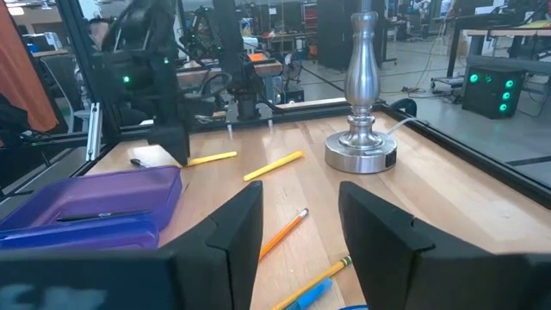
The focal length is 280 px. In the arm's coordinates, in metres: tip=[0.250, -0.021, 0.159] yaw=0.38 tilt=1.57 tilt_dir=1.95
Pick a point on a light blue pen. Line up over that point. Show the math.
Light blue pen: at (311, 296)
Spot straight below the gripper: below the picture
Offset right in the picture ~ 0.007 m
Offset up in the picture ~ 0.093 m
Picture right, in the arm's axes = (cos(yaw), sin(yaw)) = (cos(0.38), sin(0.38)) = (0.929, 0.371)
Picture up, in the arm's axes = (-sin(yaw), cos(yaw)) = (-0.371, 0.929)
Move = offset right * picture right + offset up * picture up = 0.007 * (0.929, 0.371) + 0.093 * (-0.371, 0.929) = (-0.028, 0.089) m
Target = tip + move = (0.250, -0.021) + (-0.028, 0.089) = (0.222, 0.068) m
Distance to move = sqrt((-0.028)**2 + 0.089**2) = 0.093 m
Already lined up (within 0.02 m)? 0.093 >= 0.02, so no
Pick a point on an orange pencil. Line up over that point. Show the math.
Orange pencil: at (291, 225)
Spot straight below the gripper: below the picture
Offset right in the picture ~ -0.005 m
Offset up in the picture ~ 0.195 m
Picture right, in the arm's axes = (cos(yaw), sin(yaw)) = (cos(0.38), sin(0.38)) = (0.929, 0.371)
Picture up, in the arm's axes = (-sin(yaw), cos(yaw)) = (-0.371, 0.929)
Move = offset right * picture right + offset up * picture up = -0.005 * (0.929, 0.371) + 0.195 * (-0.371, 0.929) = (-0.077, 0.179) m
Target = tip + move = (0.250, -0.021) + (-0.077, 0.179) = (0.173, 0.158) m
Distance to move = sqrt((-0.077)**2 + 0.179**2) = 0.195 m
Already lined up (within 0.02 m)? 0.195 >= 0.02, so no
